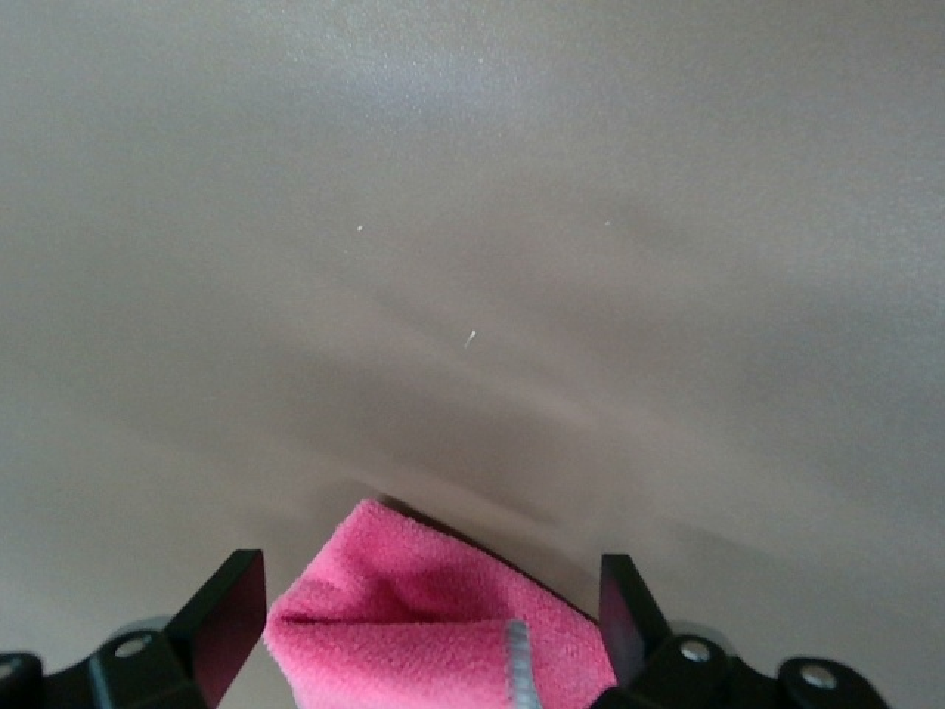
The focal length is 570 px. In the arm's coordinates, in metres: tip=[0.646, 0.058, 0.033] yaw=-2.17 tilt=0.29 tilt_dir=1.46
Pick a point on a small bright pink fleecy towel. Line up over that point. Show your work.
Small bright pink fleecy towel: at (477, 641)
Spot straight below the gripper: (470, 504)
Offset right in the picture: about 0.013 m
Offset up in the picture: about -0.018 m
Picture right, in the arm's axes = (cos(yaw), sin(yaw)) = (cos(-2.17), sin(-2.17)) = (-0.564, -0.826)
Picture up, in the arm's axes = (-sin(yaw), cos(yaw)) = (0.826, -0.564)
Move = offset right * picture right + offset up * picture up = 0.013 * (-0.564, -0.826) + (-0.018) * (0.826, -0.564) = (-0.022, -0.001) m
New position = tip + move = (0.646, 0.058) + (-0.022, -0.001) = (0.624, 0.057) m
Distance to move = sqrt((-0.022)^2 + (-0.001)^2) = 0.022 m
Lined up before moving (within 0.02 m)? 0.022 >= 0.02, so no
